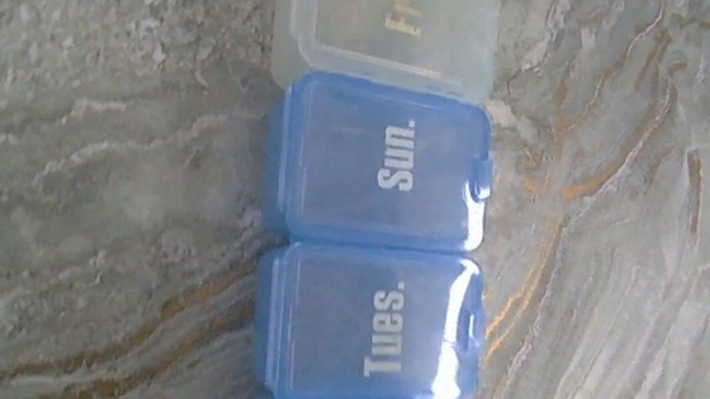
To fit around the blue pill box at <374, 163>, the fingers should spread 2.8 cm.
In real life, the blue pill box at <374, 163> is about 4.2 cm long.
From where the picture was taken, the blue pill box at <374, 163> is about 10.2 cm away.
